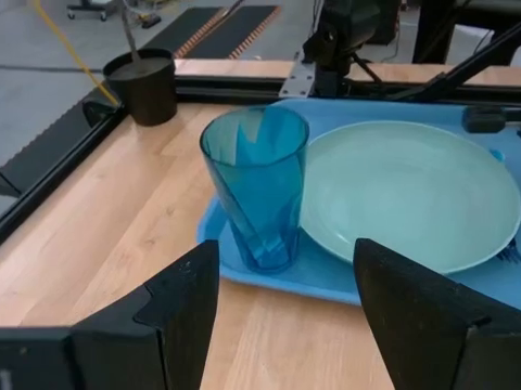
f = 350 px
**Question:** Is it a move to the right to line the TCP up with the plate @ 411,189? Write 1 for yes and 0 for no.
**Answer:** 1

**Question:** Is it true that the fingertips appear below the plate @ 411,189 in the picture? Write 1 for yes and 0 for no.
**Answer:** 1

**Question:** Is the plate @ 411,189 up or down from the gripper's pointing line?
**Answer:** down

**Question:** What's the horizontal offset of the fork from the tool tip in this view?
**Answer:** 25.2cm right

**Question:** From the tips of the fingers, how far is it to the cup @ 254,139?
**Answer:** approximately 23.1cm

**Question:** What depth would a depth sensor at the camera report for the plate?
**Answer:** approximately 42.8cm

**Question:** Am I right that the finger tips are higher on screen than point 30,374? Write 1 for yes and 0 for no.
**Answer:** 1

